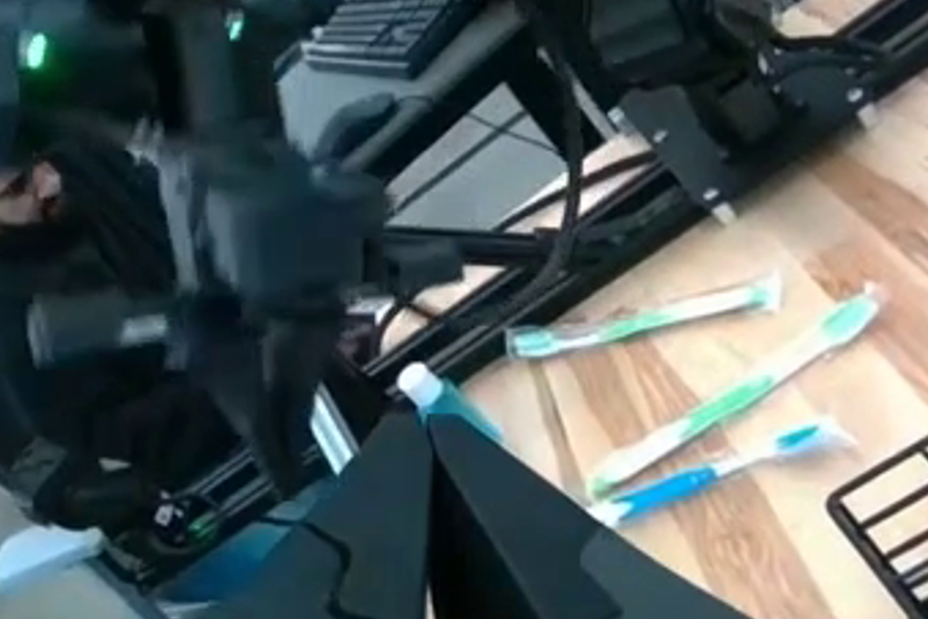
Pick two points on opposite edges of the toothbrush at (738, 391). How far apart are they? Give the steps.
Actual size ≈ 19.2 cm
Edge pixels: (590, 490), (880, 298)
Size in the image = √((880 − 590)² + (490 − 298)²) = 348 px
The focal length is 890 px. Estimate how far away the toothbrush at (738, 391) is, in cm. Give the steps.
Distance = focal length × actual size ÷ size in the image = 890 × 19.2 ÷ 348 = 49.1 cm
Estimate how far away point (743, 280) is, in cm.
57.0
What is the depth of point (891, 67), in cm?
58.4
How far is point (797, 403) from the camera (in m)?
0.482
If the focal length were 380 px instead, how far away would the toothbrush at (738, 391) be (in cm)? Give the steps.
Distance = focal length × actual size ÷ size in the image = 380 × 19.2 ÷ 348 = 21.0 cm
